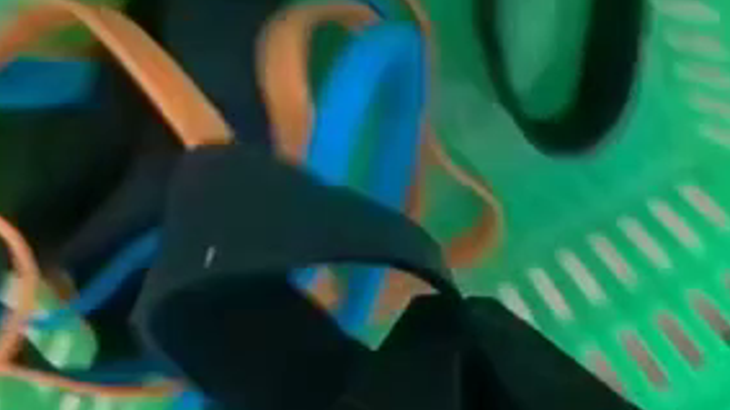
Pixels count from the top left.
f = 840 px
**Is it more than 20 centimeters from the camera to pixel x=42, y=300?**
No

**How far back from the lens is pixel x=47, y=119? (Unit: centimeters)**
12.7 centimeters

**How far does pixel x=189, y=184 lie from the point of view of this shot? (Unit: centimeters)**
10.4 centimeters

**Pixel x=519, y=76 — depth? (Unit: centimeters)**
16.1 centimeters

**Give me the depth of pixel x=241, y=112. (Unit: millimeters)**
122 millimeters

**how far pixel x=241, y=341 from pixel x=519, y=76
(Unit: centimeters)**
8.7 centimeters

